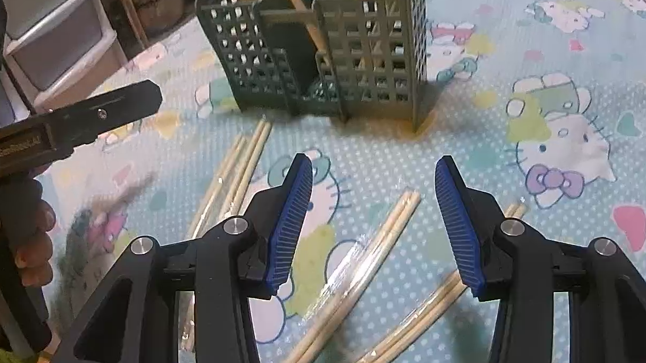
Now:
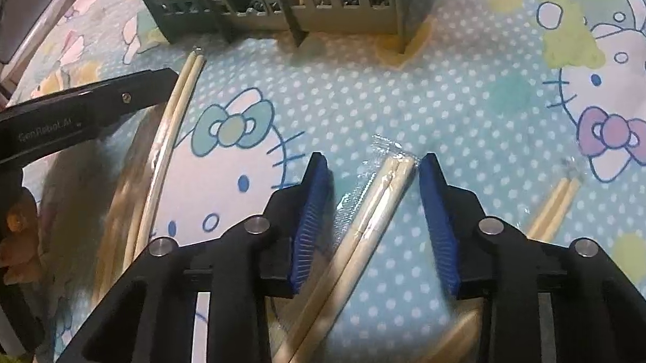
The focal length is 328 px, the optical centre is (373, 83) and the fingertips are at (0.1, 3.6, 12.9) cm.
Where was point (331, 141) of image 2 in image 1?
[368, 182]
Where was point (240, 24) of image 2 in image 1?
[304, 105]
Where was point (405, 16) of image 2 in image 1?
[418, 108]
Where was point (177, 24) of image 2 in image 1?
[253, 98]
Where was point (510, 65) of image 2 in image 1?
[483, 140]
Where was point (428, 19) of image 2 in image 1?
[433, 111]
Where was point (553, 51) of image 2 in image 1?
[514, 131]
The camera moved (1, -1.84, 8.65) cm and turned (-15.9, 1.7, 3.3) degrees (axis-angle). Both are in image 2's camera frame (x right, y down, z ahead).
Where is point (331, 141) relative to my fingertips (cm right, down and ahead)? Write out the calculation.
Match in image 1: (368, 182)
Lens distortion: small
With the camera's turn undone = (368, 182) rotated by (15.9, -1.7, -3.3) degrees = (362, 89)
Parallax in y = 89 - 141 = -52 px
Pixels from centre = 89 - 83 = 6 px
Depth = (focal length * move down - pixels from centre * move ahead) / parallax = (328 * (-1.84) - 6 * 8.65) / (-52) = (-603.52 - 51.9) / (-52) = -655.42 / (-52) = 12.6 cm
Right of the camera = (x - centre x) * depth / focal length = (331 - 373) * 12.6 / 328 = -1.6 cm
Down from the camera = (y - centre y) * depth / focal length = (141 - 83) * 12.6 / 328 = 2.2 cm
From the fingertips = (right, down, depth) - fingertips = (-1.6, 2.2, 12.6) - (0.1, 3.6, 12.9) = (-1.7, -1.4, -0.3) cm
Is that point where the fingertips would close? maybe
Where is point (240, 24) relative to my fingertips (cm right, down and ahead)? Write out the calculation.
Match in image 1: (304, 105)
Lens distortion: too large to triangulate
Depth: about 18.1 cm
Right of the camera: about -7.9 cm
Down from the camera: about -3.5 cm
From the fingertips = (right, down, depth) - fingertips = (-7.9, -3.5, 18.1) - (0.1, 3.6, 12.9) = (-8.0, -7.1, 5.2) cm
Is that point where the fingertips would close? no
